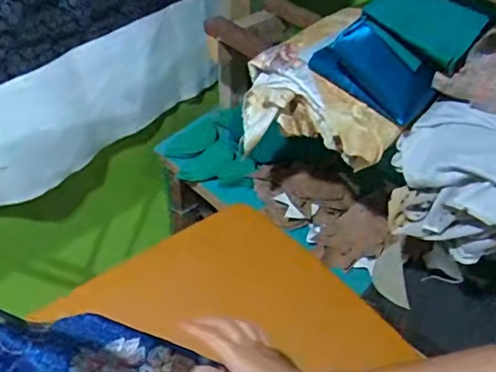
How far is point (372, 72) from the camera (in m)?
0.629
